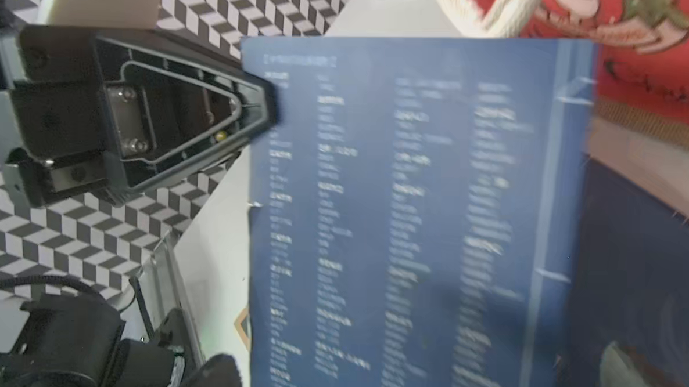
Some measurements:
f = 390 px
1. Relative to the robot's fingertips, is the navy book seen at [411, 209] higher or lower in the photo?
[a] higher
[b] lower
[a]
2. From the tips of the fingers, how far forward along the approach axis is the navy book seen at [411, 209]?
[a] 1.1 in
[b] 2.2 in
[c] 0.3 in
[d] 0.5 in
[b]
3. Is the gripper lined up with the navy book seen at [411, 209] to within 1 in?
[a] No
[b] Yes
[b]
